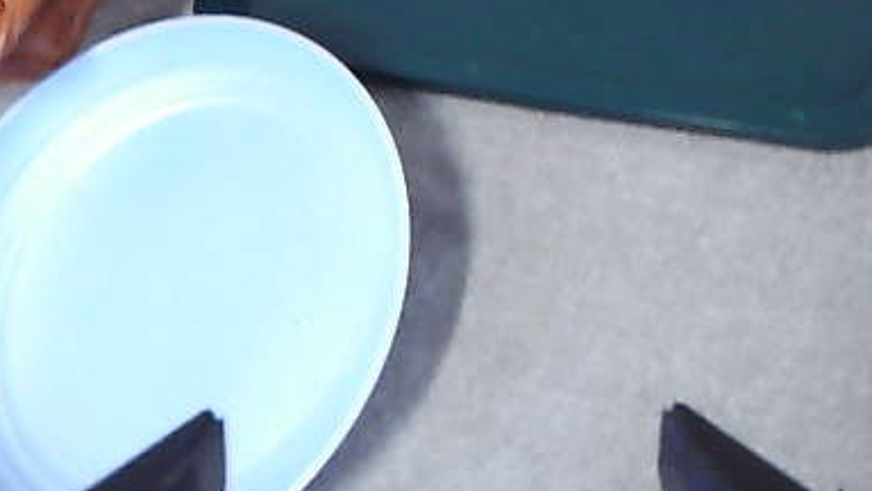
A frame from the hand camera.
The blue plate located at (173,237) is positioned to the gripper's left.
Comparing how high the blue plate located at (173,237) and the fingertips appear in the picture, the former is higher.
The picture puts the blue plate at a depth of 14.9 inches.
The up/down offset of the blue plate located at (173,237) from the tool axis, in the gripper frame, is 3.2 inches down.
